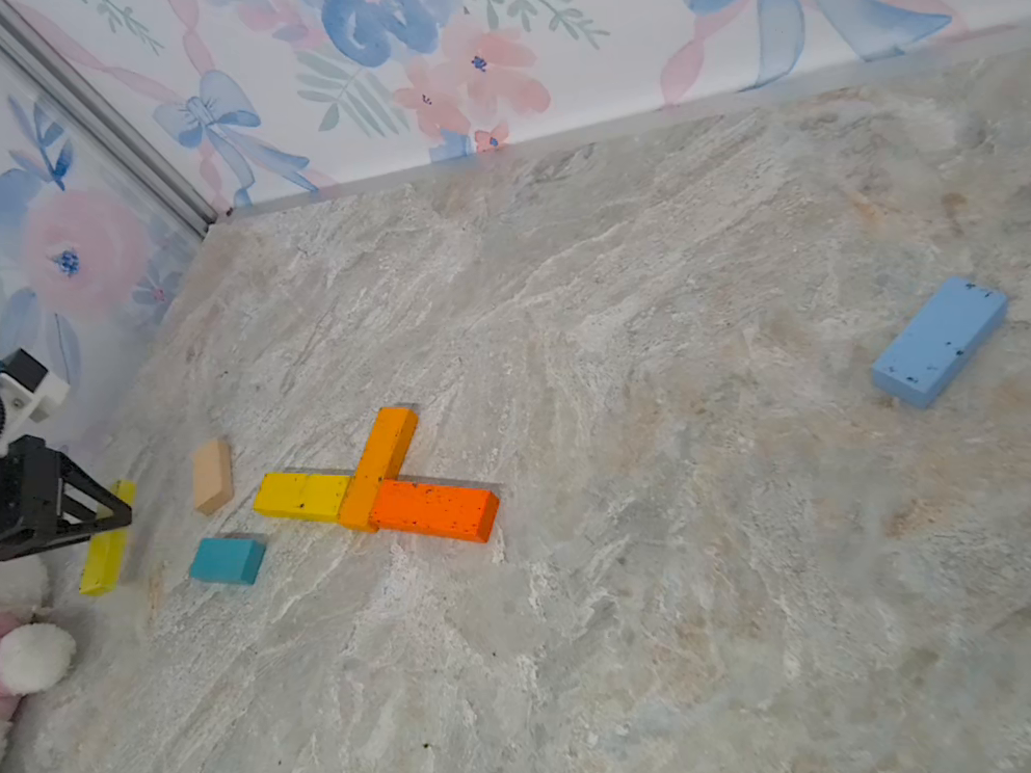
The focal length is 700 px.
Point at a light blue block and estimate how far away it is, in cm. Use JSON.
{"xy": [917, 368], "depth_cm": 34.7}
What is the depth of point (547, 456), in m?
0.447
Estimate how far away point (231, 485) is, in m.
0.576
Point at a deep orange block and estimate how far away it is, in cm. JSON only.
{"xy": [439, 510], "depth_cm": 44.7}
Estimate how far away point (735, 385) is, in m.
0.406
